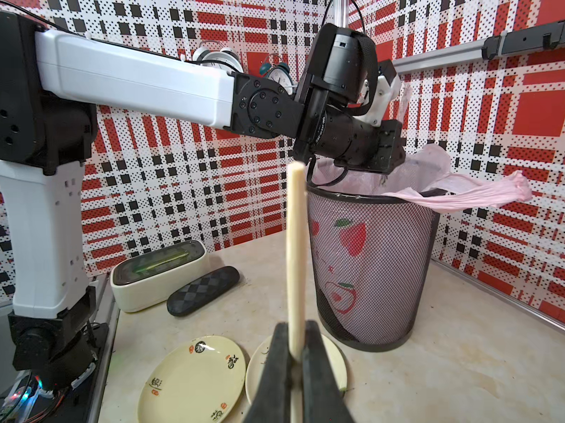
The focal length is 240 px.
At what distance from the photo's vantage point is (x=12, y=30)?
22.2cm

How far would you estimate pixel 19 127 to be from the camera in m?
0.255

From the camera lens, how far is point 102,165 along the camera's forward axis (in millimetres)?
608

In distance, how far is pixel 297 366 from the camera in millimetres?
80

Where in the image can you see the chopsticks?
(296, 238)

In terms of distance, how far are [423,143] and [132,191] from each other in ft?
2.580

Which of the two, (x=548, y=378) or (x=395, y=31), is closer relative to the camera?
(x=548, y=378)

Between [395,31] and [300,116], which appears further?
[395,31]

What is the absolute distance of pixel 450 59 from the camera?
0.482 meters

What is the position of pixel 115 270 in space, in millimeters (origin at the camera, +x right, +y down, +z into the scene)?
(-380, 125, 563)

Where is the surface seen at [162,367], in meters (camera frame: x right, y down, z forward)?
(-0.195, 0.237, 0.400)

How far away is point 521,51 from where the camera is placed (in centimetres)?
37.2

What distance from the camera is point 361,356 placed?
0.397 m

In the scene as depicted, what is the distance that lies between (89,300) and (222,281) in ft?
0.787

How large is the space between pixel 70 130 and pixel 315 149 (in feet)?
0.951

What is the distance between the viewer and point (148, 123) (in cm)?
61.9

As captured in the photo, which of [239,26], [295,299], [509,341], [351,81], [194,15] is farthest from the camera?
[239,26]

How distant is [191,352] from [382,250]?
36.2 centimetres
